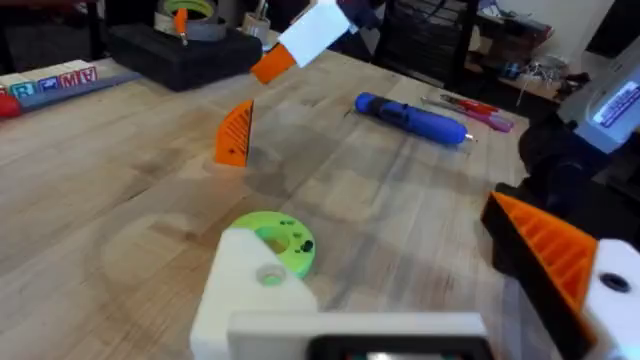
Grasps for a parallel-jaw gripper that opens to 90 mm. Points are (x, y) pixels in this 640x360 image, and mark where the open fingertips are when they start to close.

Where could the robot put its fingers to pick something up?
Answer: [[210, 121], [264, 124]]

